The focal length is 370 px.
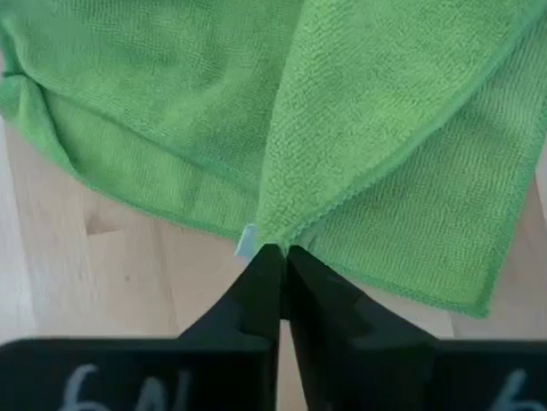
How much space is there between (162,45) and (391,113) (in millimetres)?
127

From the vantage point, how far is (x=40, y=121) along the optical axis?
21.0 cm

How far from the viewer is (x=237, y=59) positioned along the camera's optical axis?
0.196m

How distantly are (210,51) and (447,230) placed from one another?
5.84 inches

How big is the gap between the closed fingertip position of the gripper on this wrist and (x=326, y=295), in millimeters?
34

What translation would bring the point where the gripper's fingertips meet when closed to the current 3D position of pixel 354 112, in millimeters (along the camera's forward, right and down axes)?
(41, 29, -56)

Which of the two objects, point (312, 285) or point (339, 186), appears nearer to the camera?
point (312, 285)

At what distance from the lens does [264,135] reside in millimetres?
193

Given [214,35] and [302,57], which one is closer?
[302,57]

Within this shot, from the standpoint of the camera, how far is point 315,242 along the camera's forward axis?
7.14 inches

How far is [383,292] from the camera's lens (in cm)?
18.3

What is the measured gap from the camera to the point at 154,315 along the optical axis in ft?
0.673

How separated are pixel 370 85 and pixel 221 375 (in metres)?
0.144

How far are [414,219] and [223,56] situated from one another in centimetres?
12.7

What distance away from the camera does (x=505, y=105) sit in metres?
0.172

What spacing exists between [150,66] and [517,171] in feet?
0.624

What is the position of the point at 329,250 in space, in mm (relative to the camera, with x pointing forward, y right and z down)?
(181, 27, 22)

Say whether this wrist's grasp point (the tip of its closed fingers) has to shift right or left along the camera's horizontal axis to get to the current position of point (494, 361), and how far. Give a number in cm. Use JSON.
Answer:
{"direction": "right", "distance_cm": 1.7}

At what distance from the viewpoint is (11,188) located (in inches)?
8.81

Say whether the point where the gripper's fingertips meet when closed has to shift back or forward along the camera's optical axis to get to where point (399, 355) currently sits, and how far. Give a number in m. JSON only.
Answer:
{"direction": "back", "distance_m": 0.063}

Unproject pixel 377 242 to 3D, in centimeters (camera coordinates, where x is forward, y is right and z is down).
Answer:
(17.9, 4.9, 1.8)

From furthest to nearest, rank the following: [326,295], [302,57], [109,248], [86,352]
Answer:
[109,248] → [302,57] → [326,295] → [86,352]

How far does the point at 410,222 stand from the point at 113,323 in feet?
0.561

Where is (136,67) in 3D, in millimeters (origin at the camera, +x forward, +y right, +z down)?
(205, -77, -77)

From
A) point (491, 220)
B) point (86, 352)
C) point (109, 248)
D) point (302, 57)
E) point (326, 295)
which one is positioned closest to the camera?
point (86, 352)

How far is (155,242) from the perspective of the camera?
0.205m
